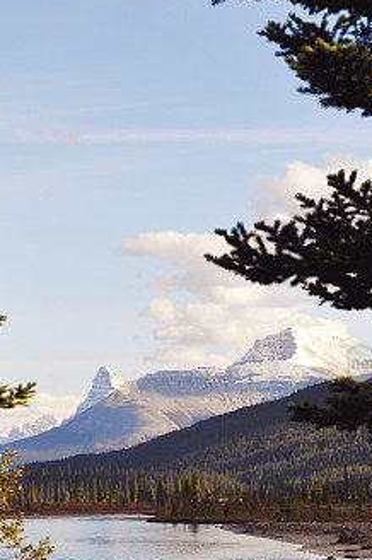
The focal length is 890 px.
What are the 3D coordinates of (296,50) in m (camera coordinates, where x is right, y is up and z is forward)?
(0.80, 1.65, 6.70)

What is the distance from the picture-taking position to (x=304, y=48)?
247 inches

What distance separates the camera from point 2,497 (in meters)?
16.3

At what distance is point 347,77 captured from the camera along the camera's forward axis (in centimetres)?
656

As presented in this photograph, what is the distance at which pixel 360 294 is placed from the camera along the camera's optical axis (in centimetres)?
667

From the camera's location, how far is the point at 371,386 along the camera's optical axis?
6505mm

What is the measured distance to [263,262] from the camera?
6336 millimetres

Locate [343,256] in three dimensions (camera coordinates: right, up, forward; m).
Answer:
(1.09, 0.15, 6.26)

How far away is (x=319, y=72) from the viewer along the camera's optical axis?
649cm

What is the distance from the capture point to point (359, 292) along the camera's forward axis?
21.8 ft

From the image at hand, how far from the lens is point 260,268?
6386mm
